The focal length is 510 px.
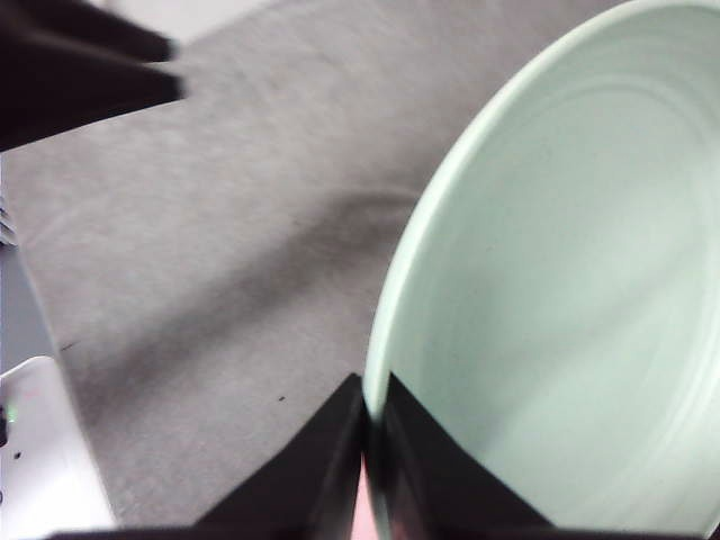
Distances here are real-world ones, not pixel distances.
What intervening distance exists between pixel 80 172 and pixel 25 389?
0.259 meters

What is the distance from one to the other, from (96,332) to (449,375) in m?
0.448

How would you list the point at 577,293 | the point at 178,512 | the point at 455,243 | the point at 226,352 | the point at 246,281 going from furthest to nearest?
1. the point at 246,281
2. the point at 226,352
3. the point at 178,512
4. the point at 577,293
5. the point at 455,243

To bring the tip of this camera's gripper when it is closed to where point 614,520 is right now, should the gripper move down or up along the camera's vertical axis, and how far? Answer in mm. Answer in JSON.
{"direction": "down", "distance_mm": 56}

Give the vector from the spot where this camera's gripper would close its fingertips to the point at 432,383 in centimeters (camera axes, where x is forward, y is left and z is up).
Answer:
(0.8, -1.5, 0.0)

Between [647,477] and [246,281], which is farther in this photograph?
[246,281]

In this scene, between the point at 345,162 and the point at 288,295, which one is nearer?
the point at 288,295

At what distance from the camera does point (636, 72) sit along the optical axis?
0.130 meters

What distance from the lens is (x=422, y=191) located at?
21.09 inches

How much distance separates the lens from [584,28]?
0.109 m

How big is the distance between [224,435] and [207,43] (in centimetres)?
52.7

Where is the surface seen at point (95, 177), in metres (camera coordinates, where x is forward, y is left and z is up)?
(0.585, 0.314, 0.105)

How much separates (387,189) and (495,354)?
41.1 cm

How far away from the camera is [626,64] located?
126 mm

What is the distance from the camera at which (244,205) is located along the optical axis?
54.6 cm

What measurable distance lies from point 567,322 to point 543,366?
15mm

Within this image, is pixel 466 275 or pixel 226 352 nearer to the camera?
pixel 466 275

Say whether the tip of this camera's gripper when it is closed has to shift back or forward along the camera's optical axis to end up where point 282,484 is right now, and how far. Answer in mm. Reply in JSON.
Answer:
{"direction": "back", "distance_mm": 48}

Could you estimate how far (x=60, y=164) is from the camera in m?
0.600

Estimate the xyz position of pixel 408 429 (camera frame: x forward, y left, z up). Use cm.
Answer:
(9.1, -0.7, -2.9)

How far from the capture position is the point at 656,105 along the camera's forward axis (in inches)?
5.56

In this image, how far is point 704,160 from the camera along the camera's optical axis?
0.163 metres

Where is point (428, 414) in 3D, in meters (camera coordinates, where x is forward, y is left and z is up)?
(0.097, -0.011, -0.028)

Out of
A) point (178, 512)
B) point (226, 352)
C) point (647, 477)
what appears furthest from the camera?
point (226, 352)

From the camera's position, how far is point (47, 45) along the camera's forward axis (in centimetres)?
17.3

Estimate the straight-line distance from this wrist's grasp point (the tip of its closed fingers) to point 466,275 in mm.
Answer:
38

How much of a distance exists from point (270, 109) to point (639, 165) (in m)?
0.533
